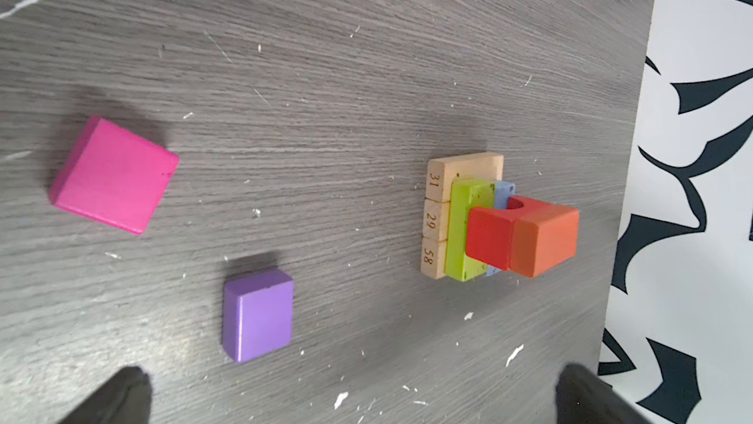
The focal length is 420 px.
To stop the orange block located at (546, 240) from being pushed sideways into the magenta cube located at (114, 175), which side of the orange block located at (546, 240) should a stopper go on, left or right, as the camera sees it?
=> left
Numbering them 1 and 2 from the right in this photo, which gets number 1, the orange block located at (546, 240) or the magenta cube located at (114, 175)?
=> the orange block
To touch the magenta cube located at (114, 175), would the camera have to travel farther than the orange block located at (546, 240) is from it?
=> no
